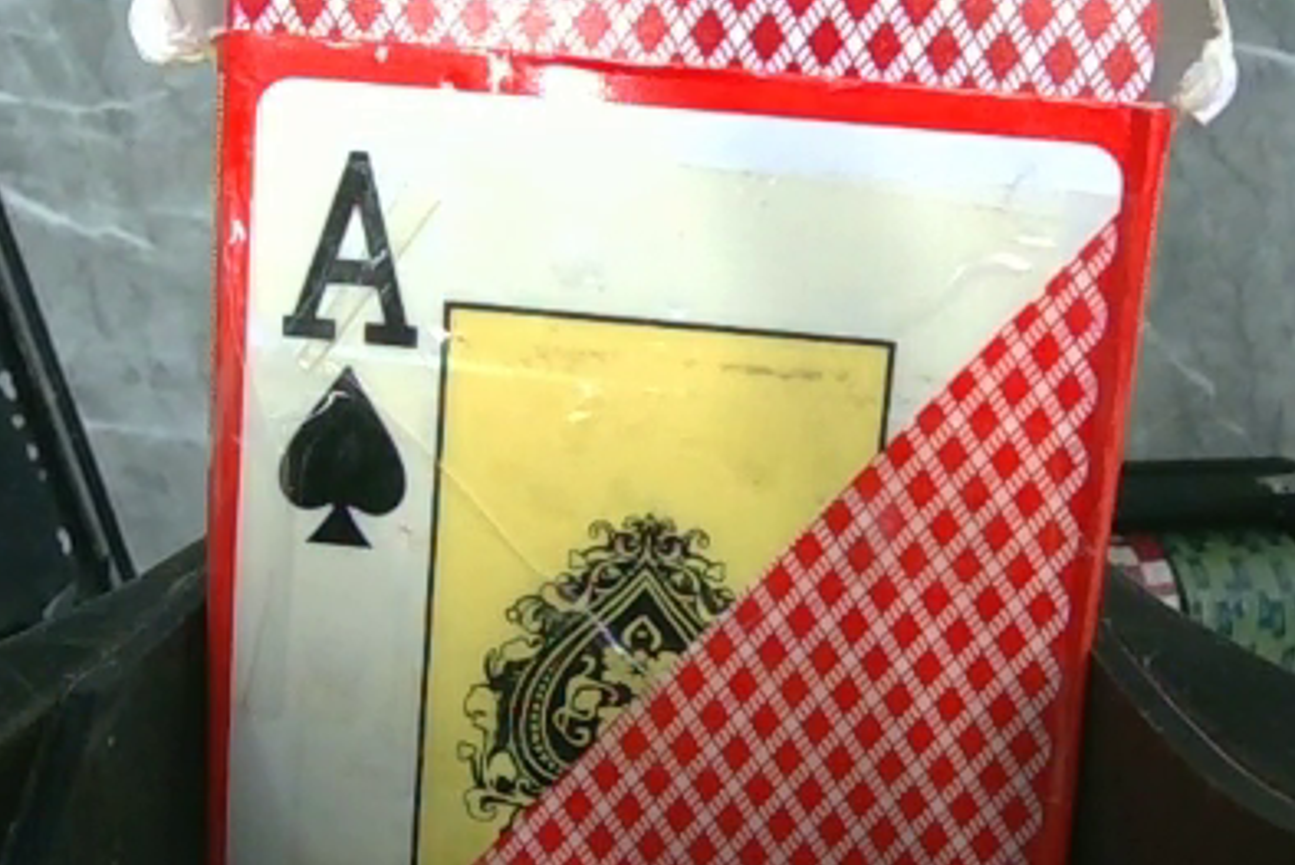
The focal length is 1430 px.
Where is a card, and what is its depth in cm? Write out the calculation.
Pixel: (622, 287)
Endpoints: (227, 192), (688, 647)
Span in pixels = √((688 - 227)² + (647 - 192)²) = 648 px
Real span ≈ 4.5 cm
Distance = focal length · real span / span in pixels = 1430 · 4.5 / 648 = 9.9 cm
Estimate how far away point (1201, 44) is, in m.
0.095
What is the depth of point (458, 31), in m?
0.097
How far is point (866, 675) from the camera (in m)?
0.100
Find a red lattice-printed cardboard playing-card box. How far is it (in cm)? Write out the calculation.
Pixel: (691, 189)
Endpoints: (211, 498), (1109, 498)
Span in pixels = 1109 - 211 = 898 px
Real span ≈ 6.3 cm
Distance = focal length · real span / span in pixels = 1430 · 6.3 / 898 = 10.0 cm
